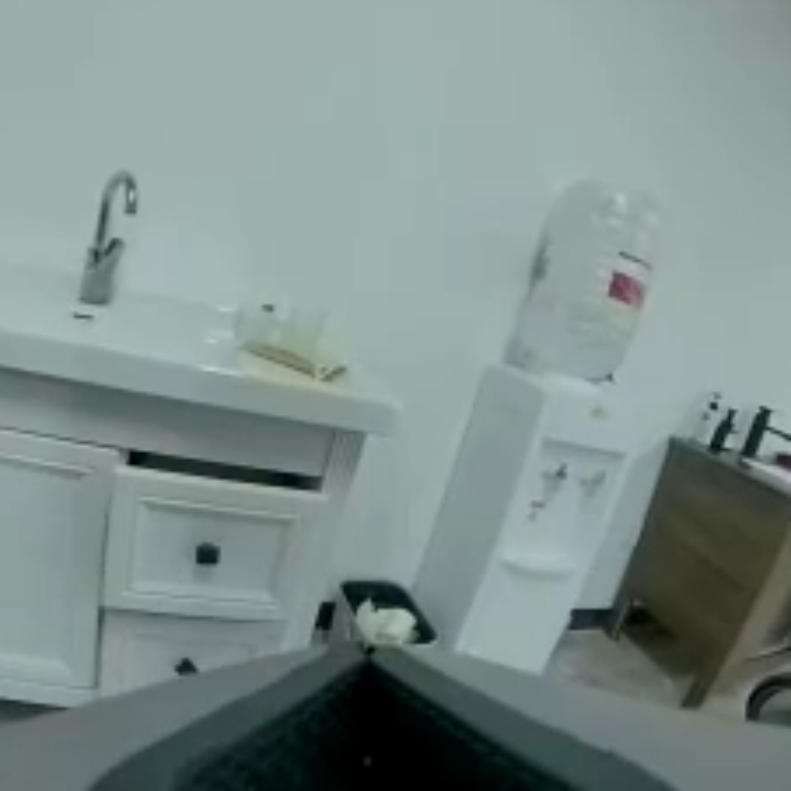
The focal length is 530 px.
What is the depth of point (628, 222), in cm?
106.8
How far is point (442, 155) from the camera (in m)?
1.123
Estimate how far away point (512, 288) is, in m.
1.259
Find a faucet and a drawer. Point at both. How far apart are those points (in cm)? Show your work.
Faucet: at (99, 274), depth ≈ 92.0 cm
Drawer: at (215, 547), depth ≈ 68.7 cm
Offset across the image ≈ 52.4 cm
Depth offset = 92.0 − 68.7 = 23.3 cm
Total distance = √(offset across the image² + depth offset²) = √(52.4² + 23.3²) = 57.3 cm
